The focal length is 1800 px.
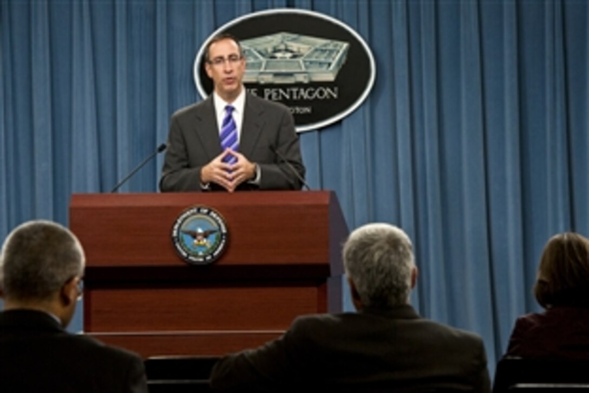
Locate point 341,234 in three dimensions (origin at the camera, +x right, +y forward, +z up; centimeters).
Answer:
(17, 665, -14)

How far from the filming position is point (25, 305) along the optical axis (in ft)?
12.5

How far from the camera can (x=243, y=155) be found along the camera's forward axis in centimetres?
755

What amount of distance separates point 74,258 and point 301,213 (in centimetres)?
225

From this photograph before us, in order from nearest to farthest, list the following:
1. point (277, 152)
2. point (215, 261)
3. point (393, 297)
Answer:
point (393, 297) < point (215, 261) < point (277, 152)

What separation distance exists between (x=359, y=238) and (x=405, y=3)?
22.9 feet

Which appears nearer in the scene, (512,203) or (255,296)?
(255,296)

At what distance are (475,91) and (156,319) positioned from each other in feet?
17.4

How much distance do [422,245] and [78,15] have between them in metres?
2.67

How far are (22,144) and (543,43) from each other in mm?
3384

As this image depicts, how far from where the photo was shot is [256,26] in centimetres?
1138

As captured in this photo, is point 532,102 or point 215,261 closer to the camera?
point 215,261

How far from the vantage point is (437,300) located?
36.3 ft

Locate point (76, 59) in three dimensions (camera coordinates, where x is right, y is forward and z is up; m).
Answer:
(-1.40, 11.49, 0.87)

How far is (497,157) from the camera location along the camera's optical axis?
11132mm

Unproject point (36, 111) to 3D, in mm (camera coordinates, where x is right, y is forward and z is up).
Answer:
(-1649, 11481, 543)

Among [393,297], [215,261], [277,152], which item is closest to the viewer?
[393,297]

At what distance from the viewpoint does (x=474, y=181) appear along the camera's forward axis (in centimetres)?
1106

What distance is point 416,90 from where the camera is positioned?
1118 cm

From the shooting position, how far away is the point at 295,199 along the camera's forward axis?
19.9ft

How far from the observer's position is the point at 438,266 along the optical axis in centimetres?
1104

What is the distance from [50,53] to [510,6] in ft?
9.70
